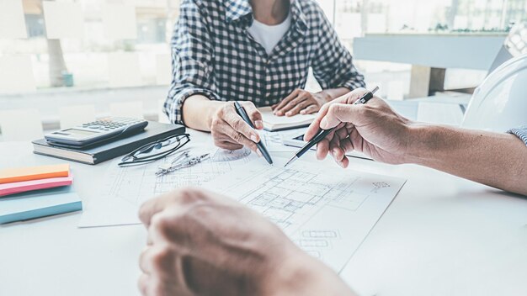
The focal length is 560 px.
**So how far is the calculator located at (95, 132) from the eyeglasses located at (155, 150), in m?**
0.09

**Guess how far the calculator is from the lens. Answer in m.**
0.76

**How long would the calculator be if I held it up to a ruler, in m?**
0.14

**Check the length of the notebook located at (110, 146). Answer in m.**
0.21

